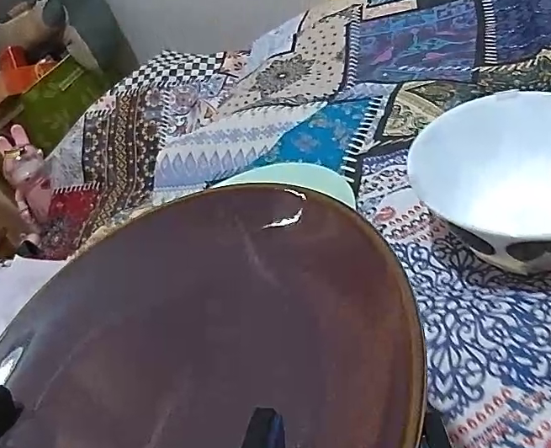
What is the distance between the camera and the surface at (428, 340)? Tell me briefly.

Close to 23.8 centimeters.

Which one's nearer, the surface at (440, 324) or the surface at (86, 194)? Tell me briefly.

The surface at (440, 324).

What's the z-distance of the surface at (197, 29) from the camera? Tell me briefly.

167.6 centimeters or so.

